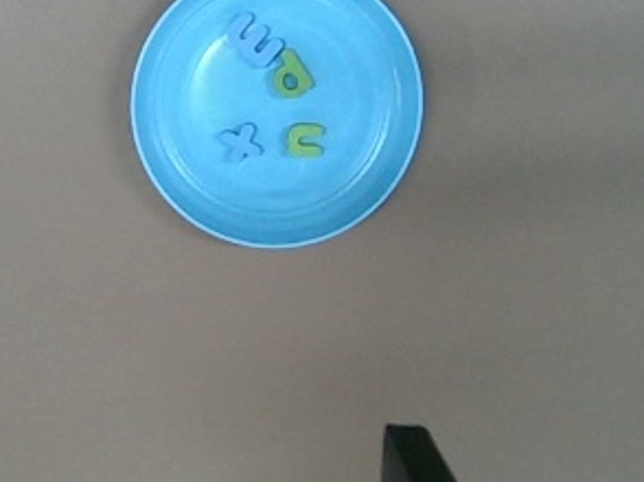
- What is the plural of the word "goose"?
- Geese
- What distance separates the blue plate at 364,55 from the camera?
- 59.6 centimetres.
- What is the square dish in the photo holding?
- The dish is actually round, and it holds small letter shapes.
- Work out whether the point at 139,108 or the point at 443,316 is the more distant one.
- The point at 443,316.
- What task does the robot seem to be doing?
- Moving toy letters on or off a plate
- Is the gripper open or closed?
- It's unclear, because only one dark tip that may be part of the gripper is in view.
